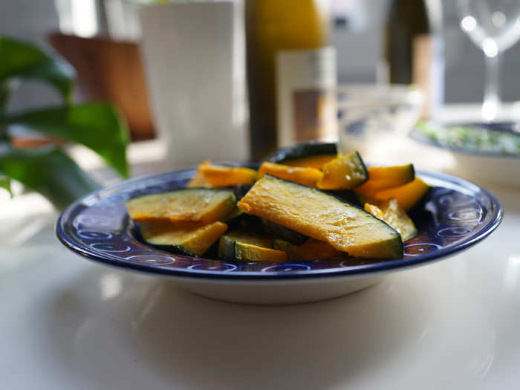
the roasted kabocha squash slice at 322,218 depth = 37.2 cm
the surface at 47,295 camera depth = 43.4 cm
distance camera to the surface at 479,293 = 41.0 cm
sensor-to-surface at 88,296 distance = 42.8 cm
distance camera to the surface at 437,281 = 42.5 cm
